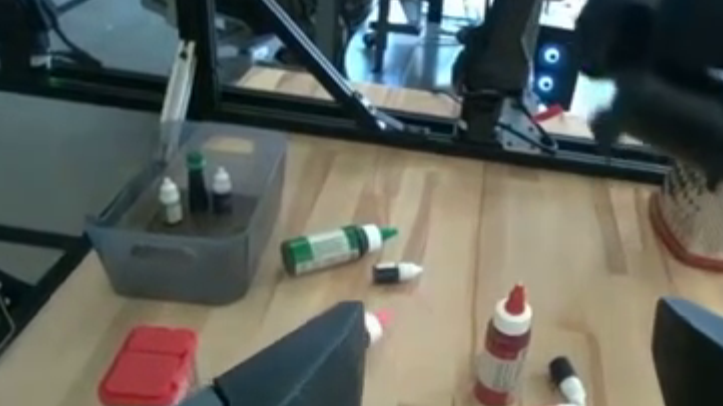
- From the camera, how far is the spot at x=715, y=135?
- 13.1 inches
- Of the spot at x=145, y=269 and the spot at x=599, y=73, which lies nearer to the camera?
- the spot at x=599, y=73
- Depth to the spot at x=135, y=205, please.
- 27.2 inches
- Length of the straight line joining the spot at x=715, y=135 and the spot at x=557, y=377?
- 10.7 inches
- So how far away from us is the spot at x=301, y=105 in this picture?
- 36.0 inches
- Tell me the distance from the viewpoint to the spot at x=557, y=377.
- 20.9 inches
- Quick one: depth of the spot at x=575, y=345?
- 22.7 inches
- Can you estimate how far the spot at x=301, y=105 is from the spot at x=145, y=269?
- 15.6 inches
